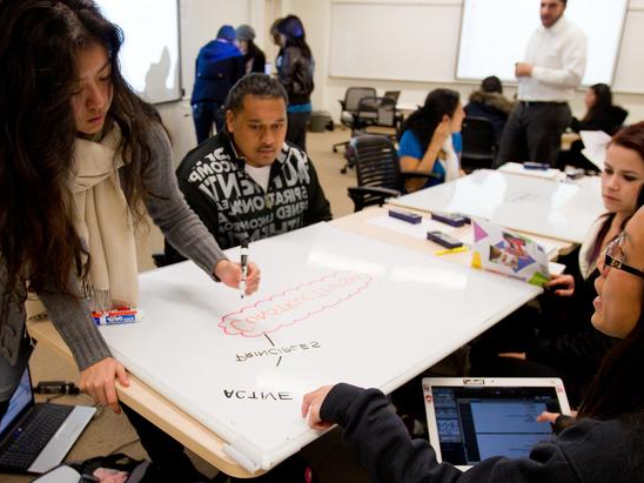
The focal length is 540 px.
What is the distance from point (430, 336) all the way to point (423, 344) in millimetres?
53

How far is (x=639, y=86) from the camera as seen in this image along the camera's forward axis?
7397 millimetres

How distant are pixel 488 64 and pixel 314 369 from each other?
25.0ft

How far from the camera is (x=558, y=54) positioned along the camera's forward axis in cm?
403

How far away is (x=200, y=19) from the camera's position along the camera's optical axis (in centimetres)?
530

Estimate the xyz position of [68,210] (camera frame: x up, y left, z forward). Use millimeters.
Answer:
(67, 558, 1156)

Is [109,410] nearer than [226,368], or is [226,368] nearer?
[226,368]

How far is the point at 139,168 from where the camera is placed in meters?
1.29

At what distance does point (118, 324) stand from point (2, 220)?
41 cm

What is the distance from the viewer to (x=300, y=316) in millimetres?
1430

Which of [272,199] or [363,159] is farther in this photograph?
[363,159]

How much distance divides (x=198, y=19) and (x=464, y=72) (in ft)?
14.3

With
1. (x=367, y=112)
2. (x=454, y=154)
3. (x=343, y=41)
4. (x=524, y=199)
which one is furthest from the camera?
(x=343, y=41)

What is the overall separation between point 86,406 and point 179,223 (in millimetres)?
1069

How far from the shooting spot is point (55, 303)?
1.13m

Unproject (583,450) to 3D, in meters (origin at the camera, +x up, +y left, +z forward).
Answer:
(-0.28, -0.35, 0.76)

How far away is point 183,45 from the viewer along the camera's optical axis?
16.7ft

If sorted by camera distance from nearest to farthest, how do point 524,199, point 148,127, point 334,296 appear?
point 148,127 < point 334,296 < point 524,199

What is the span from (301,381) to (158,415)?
30 centimetres

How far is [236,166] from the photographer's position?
200cm

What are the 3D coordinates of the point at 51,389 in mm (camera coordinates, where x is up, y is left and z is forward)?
(-610, 1114, 2153)

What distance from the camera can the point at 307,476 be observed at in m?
1.42
